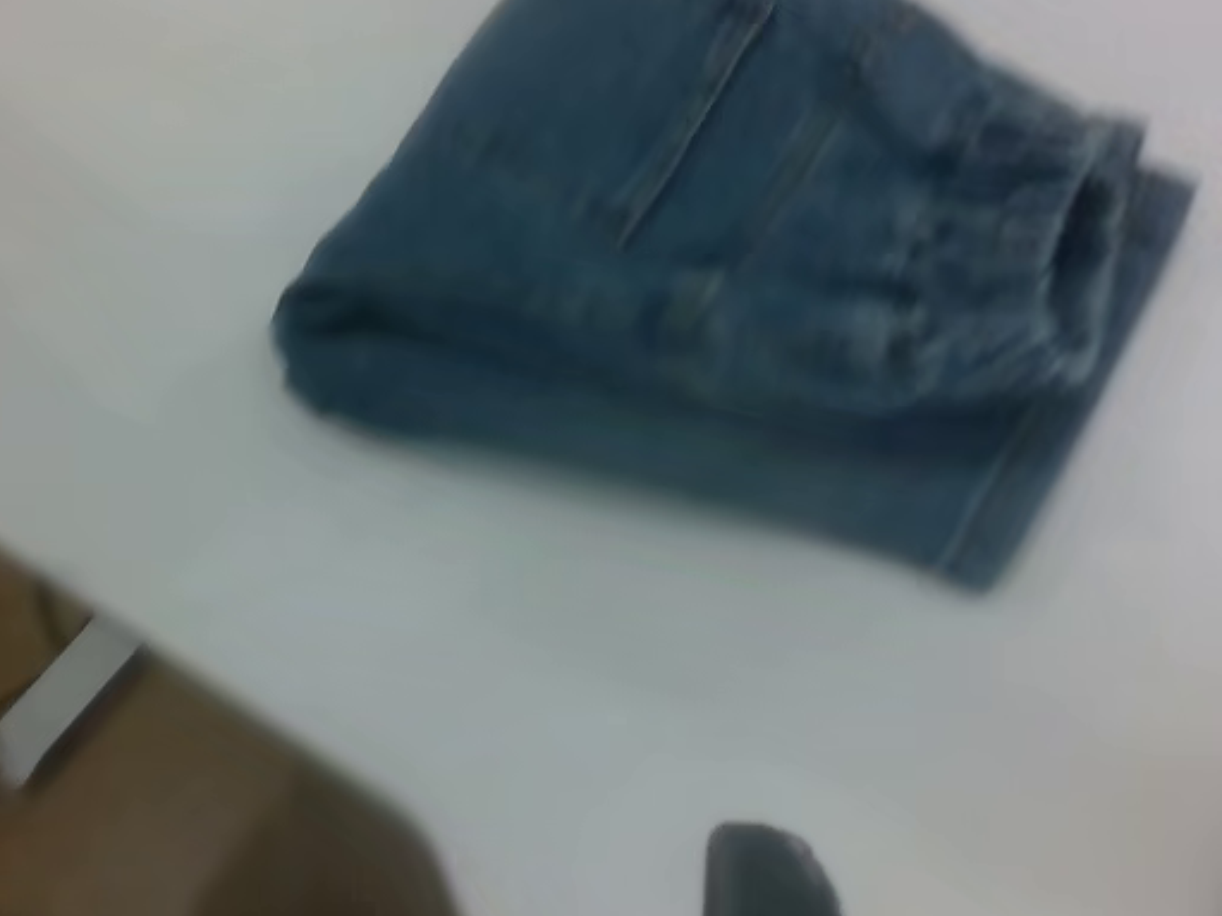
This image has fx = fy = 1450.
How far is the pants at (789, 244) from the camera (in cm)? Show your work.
Physical size ≈ 26.0 cm
Edges: (403, 142), (1129, 334)
Size in pixels = √((1129 - 403)² + (334 - 142)²) = 751 px
Distance from the camera = focal length · physical size / size in pixels = 1450 · 26.0 / 751 = 50.2 cm
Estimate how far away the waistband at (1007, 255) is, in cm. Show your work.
Physical size ≈ 6.0 cm
Edges: (918, 239), (1113, 276)
Size in pixels = √((1113 - 918)² + (276 - 239)²) = 198 px
Distance from the camera = focal length · physical size / size in pixels = 1450 · 6.0 / 198 = 43.9 cm
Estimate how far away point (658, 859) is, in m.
0.42
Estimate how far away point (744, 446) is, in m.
0.46
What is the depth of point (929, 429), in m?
0.45
